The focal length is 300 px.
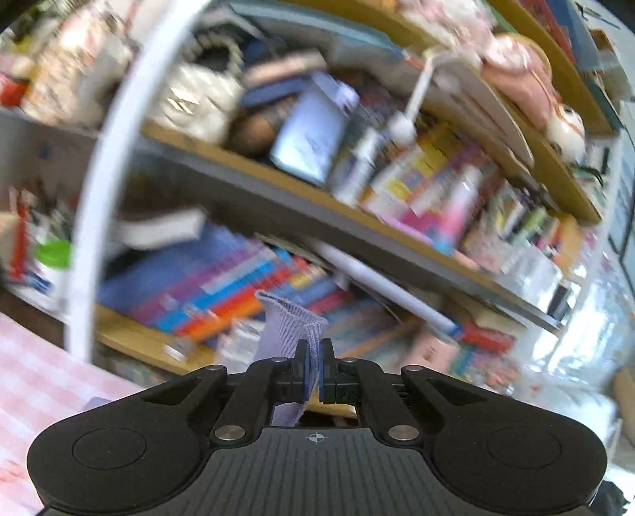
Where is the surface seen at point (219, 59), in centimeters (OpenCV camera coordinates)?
(-13.0, -28.5, 30.2)

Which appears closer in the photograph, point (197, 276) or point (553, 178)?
point (197, 276)

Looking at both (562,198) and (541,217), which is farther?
(562,198)

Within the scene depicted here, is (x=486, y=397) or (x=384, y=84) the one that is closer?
(x=486, y=397)

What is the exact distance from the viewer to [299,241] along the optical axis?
46.3 cm

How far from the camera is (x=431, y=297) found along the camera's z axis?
0.600 m

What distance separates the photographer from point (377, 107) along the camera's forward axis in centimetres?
38.7

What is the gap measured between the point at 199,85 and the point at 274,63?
0.363 feet

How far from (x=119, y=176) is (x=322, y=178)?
0.827 ft

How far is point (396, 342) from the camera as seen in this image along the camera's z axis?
51.3 centimetres

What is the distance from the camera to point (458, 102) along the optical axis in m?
0.357

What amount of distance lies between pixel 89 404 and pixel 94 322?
0.114 m

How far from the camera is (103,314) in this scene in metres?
0.366

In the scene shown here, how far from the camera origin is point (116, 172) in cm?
26.9

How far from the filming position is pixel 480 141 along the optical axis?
1.405ft

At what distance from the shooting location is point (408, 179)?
444 mm

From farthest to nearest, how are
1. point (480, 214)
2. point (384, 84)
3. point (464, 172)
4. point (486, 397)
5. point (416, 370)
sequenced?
point (480, 214) > point (464, 172) > point (384, 84) > point (416, 370) > point (486, 397)

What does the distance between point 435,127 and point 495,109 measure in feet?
0.398

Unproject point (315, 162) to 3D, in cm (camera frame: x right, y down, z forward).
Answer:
(-0.3, -14.3, 36.0)

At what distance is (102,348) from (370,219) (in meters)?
0.419

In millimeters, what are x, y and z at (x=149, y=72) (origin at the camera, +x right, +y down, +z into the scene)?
(-196, -235, 242)

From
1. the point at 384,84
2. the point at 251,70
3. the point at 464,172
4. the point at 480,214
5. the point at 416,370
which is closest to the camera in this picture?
the point at 416,370

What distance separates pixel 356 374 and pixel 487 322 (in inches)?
23.45
